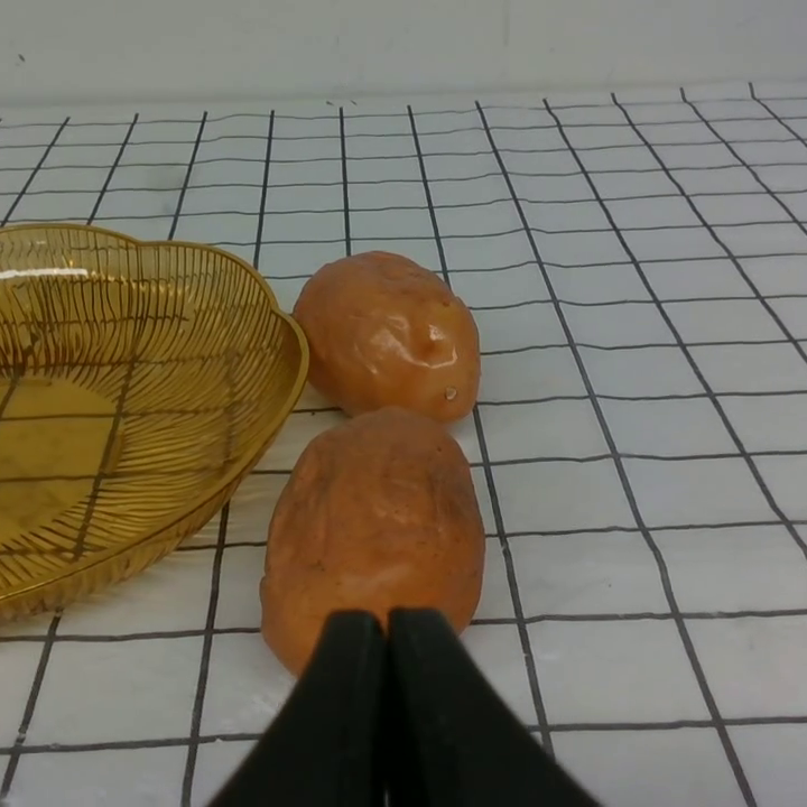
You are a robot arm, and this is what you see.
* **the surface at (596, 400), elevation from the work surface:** 0 mm
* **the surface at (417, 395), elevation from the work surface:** 29 mm
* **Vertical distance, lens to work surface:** 233 mm
